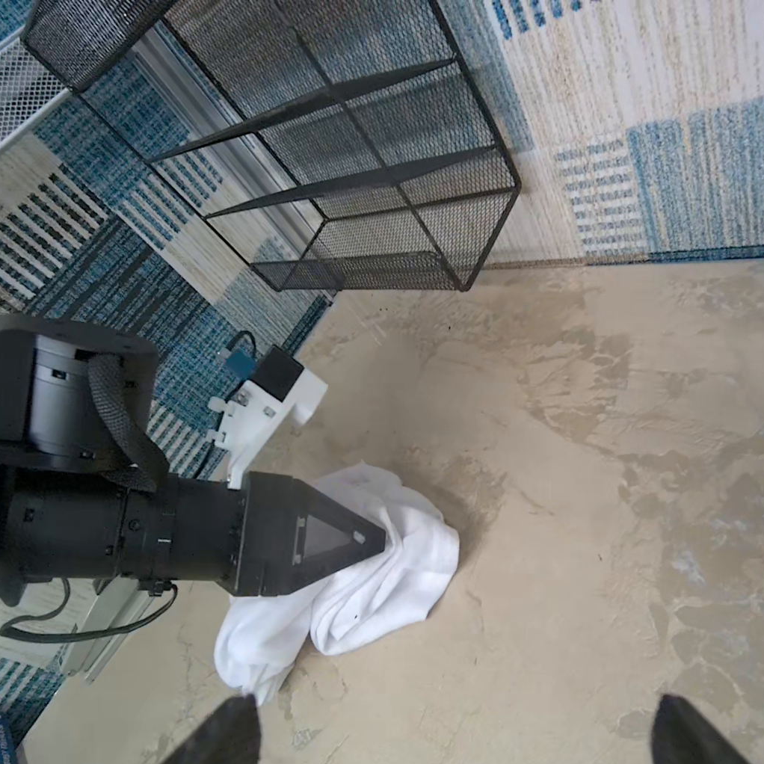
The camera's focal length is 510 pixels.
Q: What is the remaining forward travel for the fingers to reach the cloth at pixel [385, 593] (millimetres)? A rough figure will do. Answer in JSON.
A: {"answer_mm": 226}
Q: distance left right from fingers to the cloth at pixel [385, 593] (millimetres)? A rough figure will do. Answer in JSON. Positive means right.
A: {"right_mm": -48}
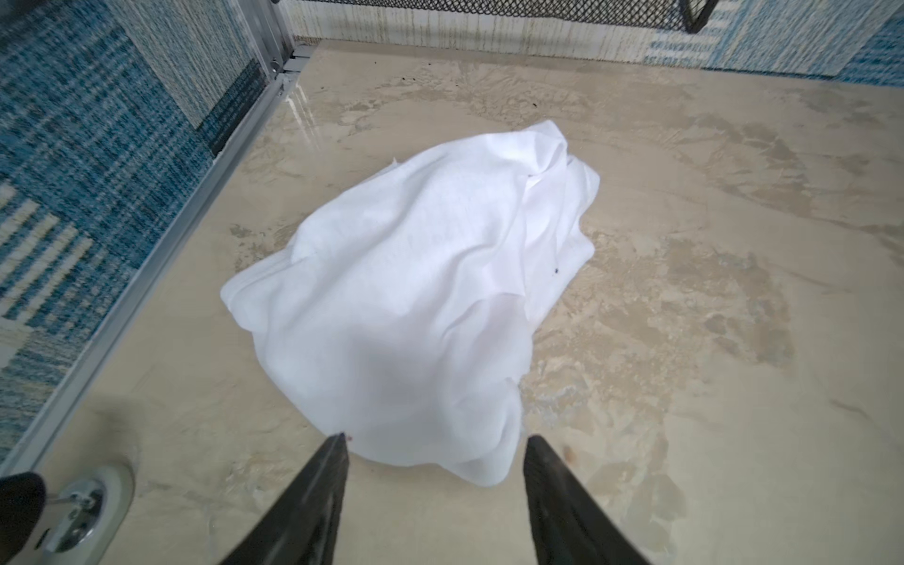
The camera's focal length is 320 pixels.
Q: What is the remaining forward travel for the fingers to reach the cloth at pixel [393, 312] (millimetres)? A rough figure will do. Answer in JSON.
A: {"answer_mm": 73}
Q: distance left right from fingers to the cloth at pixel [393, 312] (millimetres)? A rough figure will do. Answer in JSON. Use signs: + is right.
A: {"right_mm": -19}
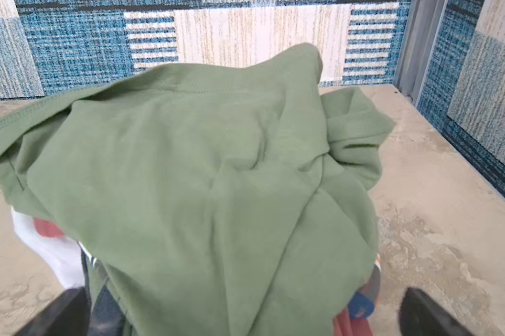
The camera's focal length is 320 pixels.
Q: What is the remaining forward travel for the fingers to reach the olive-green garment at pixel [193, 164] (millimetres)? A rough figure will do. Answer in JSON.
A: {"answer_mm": 83}
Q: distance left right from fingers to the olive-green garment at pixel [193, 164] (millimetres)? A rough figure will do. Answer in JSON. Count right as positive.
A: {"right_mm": -25}
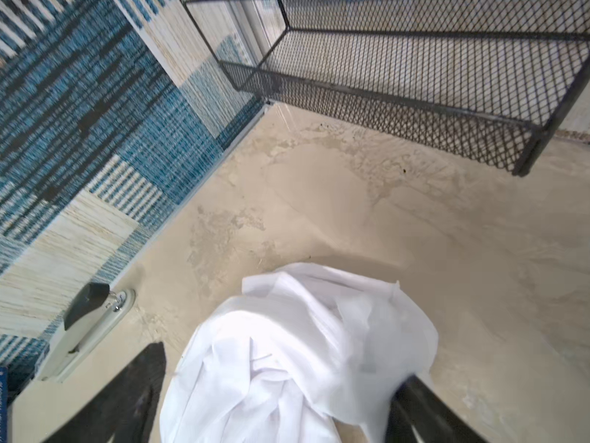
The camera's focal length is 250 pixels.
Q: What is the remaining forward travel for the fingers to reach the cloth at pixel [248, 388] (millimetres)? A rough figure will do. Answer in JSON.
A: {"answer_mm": 63}
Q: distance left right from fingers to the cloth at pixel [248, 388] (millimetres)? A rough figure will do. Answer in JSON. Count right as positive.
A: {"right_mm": -12}
